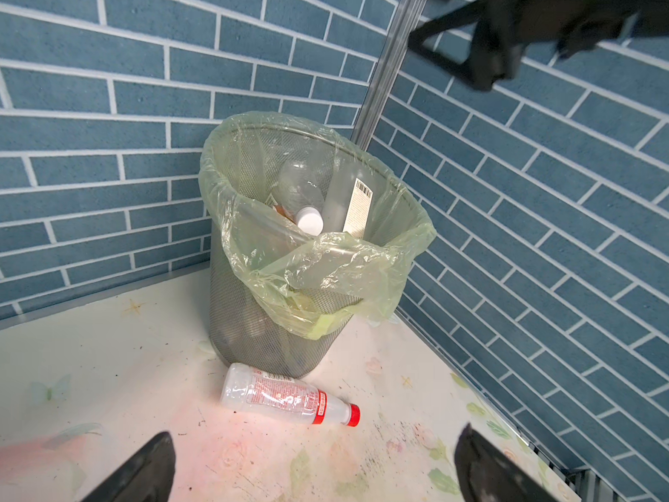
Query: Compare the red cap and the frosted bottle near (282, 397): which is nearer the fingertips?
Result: frosted bottle
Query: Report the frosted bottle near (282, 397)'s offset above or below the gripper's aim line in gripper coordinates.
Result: 0.226 m down
